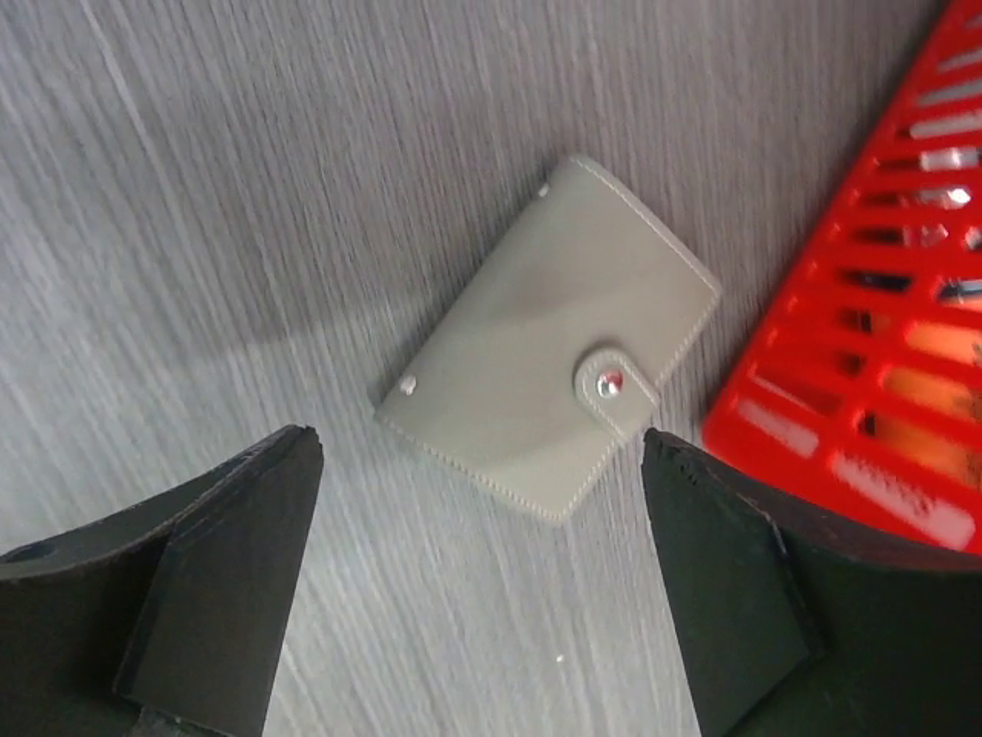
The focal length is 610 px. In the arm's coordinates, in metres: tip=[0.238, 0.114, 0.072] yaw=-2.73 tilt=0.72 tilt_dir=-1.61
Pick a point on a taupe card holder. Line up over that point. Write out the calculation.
Taupe card holder: pixel (550, 356)
Where the gripper would land: (432, 401)
Error right in the picture ≈ 0.040 m
Error up in the picture ≈ 0.011 m
Picture right, in the arm's axes = (cos(yaw), sin(yaw)) = (cos(-2.73), sin(-2.73)) = (-0.916, -0.400)
Picture up, in the arm's axes = (-sin(yaw), cos(yaw)) = (0.400, -0.916)
Move = error right · picture right + error up · picture up = 0.040 · (-0.916, -0.400) + 0.011 · (0.400, -0.916) = (-0.032, -0.026) m
Target = tip + move = (0.238, 0.114) + (-0.032, -0.026) = (0.206, 0.088) m
Length of the move = √((-0.032)² + (-0.026)²) = 0.041 m
Already lined up (within 0.02 m)? 0.041 ≥ 0.02, so no
